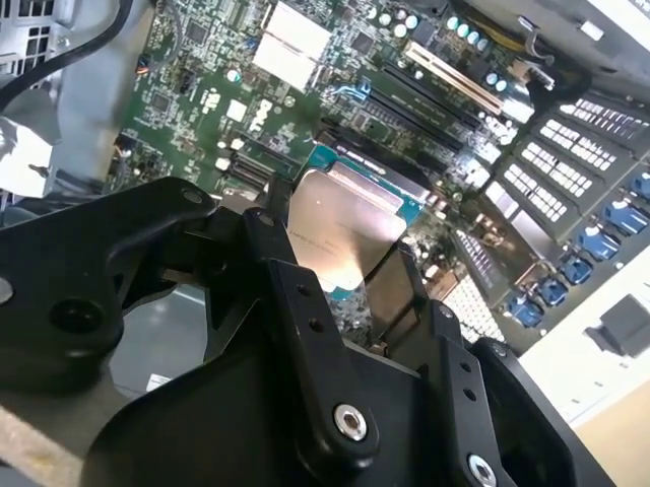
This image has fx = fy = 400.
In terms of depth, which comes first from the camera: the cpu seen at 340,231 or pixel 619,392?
The cpu seen at 340,231.
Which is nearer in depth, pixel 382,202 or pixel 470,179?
pixel 382,202
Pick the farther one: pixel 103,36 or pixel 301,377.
Pixel 103,36 sits farther back.
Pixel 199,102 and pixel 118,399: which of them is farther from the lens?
Looks like pixel 199,102.
